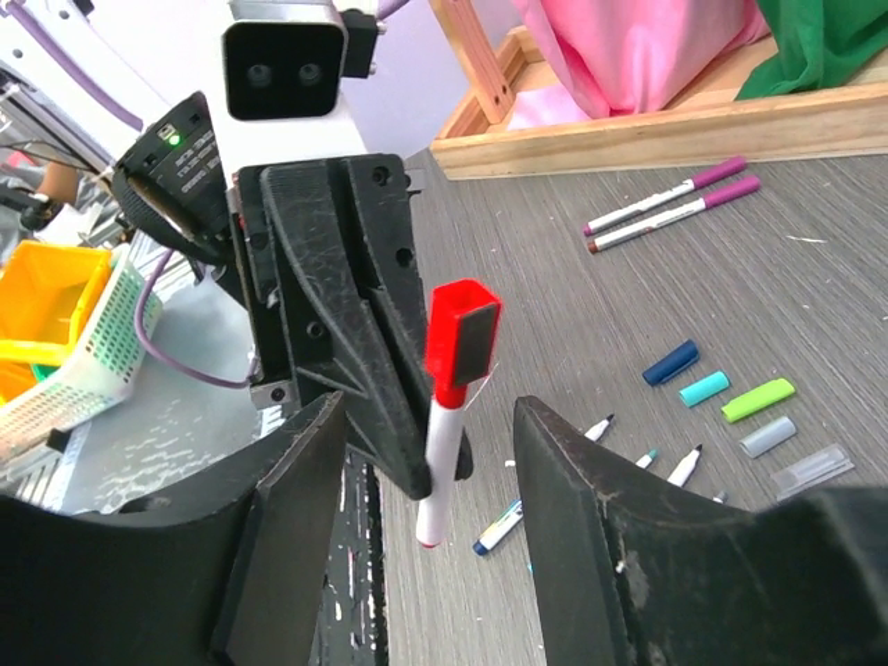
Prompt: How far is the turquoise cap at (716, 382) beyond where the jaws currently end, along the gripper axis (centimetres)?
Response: 12.5 cm

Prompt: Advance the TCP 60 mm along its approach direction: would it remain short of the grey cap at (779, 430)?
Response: Yep

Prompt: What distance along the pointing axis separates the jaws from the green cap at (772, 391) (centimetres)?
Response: 10.8 cm

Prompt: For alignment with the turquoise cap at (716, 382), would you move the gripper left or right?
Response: Right

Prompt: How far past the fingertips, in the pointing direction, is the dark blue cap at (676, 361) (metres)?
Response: 0.149 m

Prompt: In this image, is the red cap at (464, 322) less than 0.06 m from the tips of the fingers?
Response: Yep

